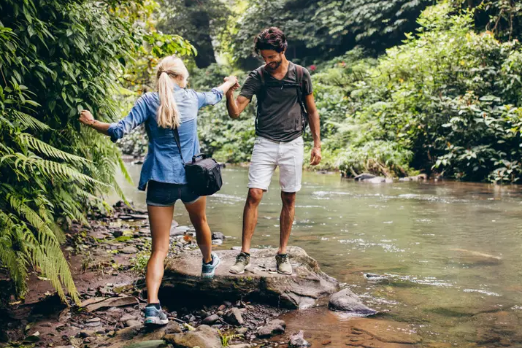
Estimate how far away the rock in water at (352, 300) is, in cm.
427.0
